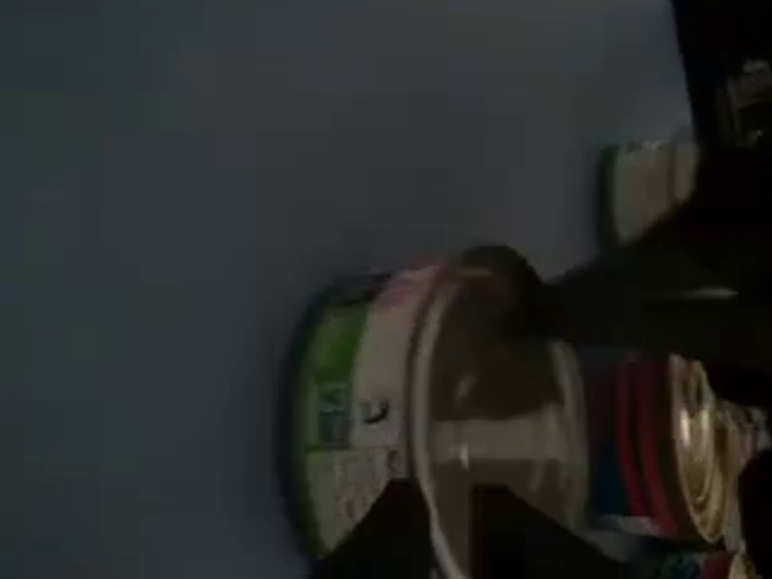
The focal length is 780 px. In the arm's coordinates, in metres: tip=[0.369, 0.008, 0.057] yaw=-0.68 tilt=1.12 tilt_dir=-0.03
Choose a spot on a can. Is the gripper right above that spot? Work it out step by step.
Can: at (433, 394)
Where the gripper would land: (145, 526)
Gap right in the image ≈ 0.043 m
Gap up in the image ≈ 0.028 m
Image right, in the arm's axes = (cos(yaw), sin(yaw)) = (cos(-0.68), sin(-0.68)) = (0.778, -0.629)
Image up, in the arm's axes = (-sin(yaw), cos(yaw)) = (0.629, 0.778)
Move = gap right × image right + gap up × image up = 0.043 × (0.778, -0.629) + 0.028 × (0.629, 0.778) = (0.051, -0.005) m
Target = tip + move = (0.369, 0.008) + (0.051, -0.005) = (0.420, 0.003) m
Distance to move = √(0.051² + (-0.005)²) = 0.051 m
Lined up (within 0.02 m)? 0.051 ≥ 0.02, so no
